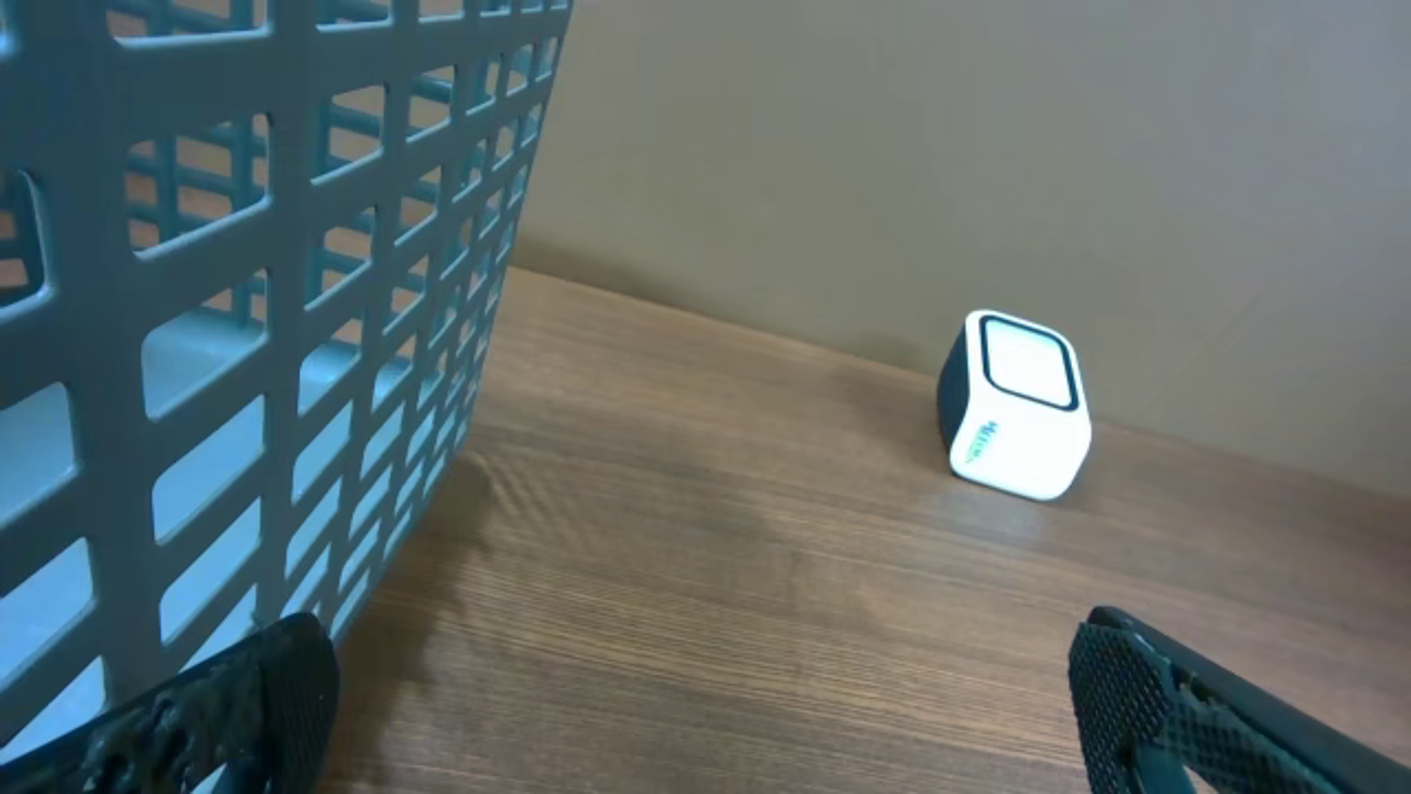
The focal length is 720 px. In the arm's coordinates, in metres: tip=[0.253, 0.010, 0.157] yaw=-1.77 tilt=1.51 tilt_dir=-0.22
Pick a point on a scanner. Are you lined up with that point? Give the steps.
Scanner: at (1019, 409)
Spot straight below the gripper: below the picture
Error right in the picture ≈ 0.247 m
Error up in the picture ≈ 0.349 m
Picture right, in the arm's axes = (cos(yaw), sin(yaw)) = (cos(-1.77), sin(-1.77)) = (-0.198, -0.980)
Picture up, in the arm's axes = (-sin(yaw), cos(yaw)) = (0.980, -0.198)
Move = error right × picture right + error up × picture up = 0.247 × (-0.198, -0.980) + 0.349 × (0.980, -0.198) = (0.293, -0.311) m
New position = tip + move = (0.253, 0.010) + (0.293, -0.311) = (0.546, -0.301) m
Length of the move = √(0.293² + (-0.311)²) = 0.427 m
Lined up (within 0.02 m)? 0.427 ≥ 0.02, so no
